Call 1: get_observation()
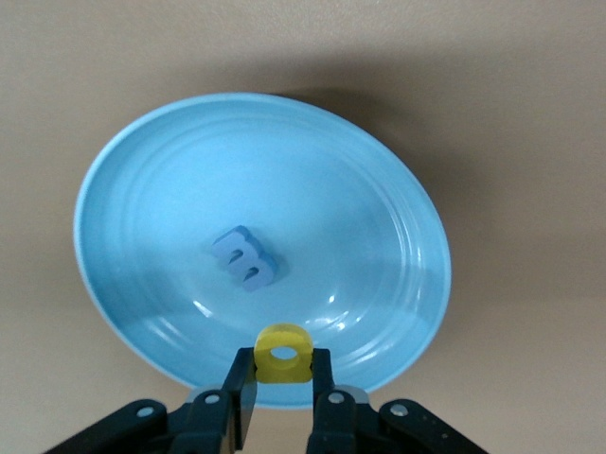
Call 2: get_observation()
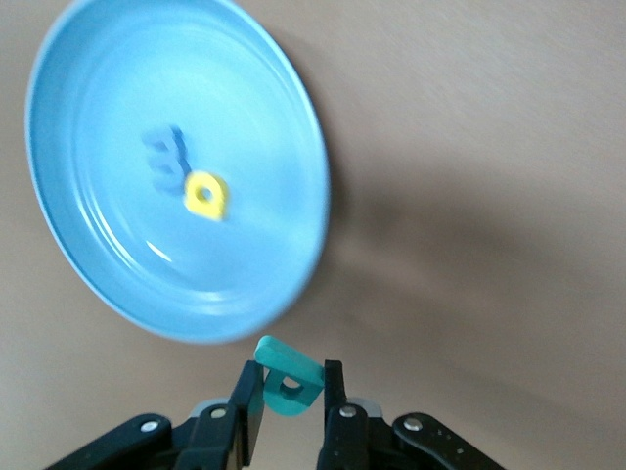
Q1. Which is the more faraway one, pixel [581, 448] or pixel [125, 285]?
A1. Pixel [125, 285]

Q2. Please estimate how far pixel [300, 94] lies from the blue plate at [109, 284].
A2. Approx. 181 mm

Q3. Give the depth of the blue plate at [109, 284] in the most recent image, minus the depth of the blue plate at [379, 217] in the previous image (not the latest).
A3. 64 mm

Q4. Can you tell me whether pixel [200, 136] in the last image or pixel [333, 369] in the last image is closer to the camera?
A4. Pixel [333, 369] in the last image

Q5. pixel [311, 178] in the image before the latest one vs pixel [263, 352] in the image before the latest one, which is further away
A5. Pixel [311, 178] in the image before the latest one

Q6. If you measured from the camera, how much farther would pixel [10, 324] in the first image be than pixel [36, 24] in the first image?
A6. Approx. 96 mm

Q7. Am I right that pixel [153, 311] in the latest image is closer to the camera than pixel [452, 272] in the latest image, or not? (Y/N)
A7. N

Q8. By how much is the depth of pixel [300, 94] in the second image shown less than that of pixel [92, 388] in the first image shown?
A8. 116 mm

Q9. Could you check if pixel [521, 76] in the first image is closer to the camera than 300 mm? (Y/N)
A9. Y

